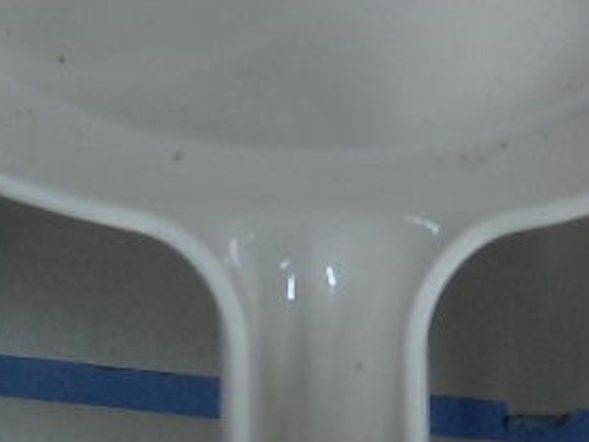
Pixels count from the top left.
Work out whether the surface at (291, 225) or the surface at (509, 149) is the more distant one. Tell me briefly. the surface at (509, 149)
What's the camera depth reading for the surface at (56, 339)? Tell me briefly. Somewhere near 0.220 metres.
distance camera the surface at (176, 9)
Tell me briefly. 0.204 metres, roughly.
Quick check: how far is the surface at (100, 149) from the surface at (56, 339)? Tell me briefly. About 0.053 metres.
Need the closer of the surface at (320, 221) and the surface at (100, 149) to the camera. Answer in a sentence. That would be the surface at (320, 221).
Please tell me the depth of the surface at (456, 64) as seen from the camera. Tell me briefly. Estimated at 0.204 metres.
